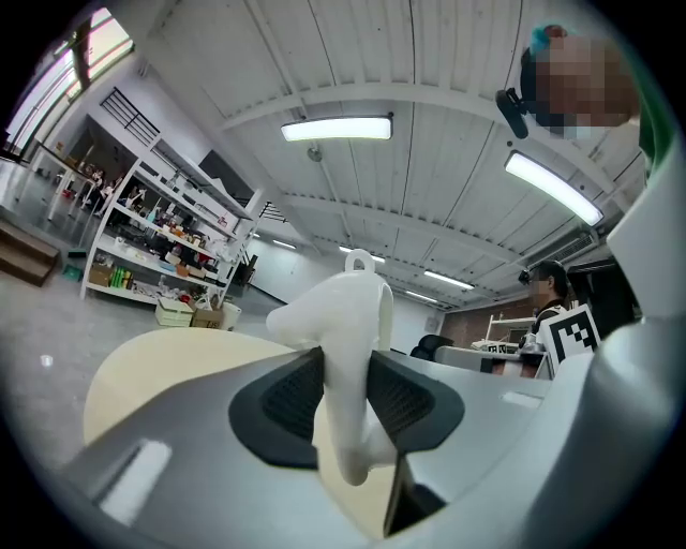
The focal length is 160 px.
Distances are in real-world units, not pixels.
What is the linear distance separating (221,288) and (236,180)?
647.8cm

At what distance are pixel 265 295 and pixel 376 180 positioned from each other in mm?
5520

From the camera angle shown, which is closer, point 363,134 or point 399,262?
point 363,134

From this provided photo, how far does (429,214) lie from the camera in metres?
2.329

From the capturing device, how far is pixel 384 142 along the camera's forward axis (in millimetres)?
1505

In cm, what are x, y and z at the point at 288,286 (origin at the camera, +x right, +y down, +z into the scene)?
(-190.3, 59.0, 568.1)

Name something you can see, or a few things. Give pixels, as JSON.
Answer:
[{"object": "soap dish", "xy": [348, 316]}]

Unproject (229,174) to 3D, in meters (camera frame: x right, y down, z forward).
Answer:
(-4.974, -4.321, 5.720)

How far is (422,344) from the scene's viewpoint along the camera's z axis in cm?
127.5

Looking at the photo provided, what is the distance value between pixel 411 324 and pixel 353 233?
398.9 centimetres

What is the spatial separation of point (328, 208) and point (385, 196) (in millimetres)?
1138

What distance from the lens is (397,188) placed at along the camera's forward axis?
2117mm

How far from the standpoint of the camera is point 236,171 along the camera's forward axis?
5.734 metres

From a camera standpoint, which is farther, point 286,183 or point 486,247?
point 286,183

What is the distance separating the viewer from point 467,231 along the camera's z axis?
2201 mm

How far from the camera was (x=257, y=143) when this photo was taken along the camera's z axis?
2064 millimetres

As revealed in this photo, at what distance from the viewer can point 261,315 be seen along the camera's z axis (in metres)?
3.890

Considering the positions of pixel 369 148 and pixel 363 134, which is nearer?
pixel 363 134
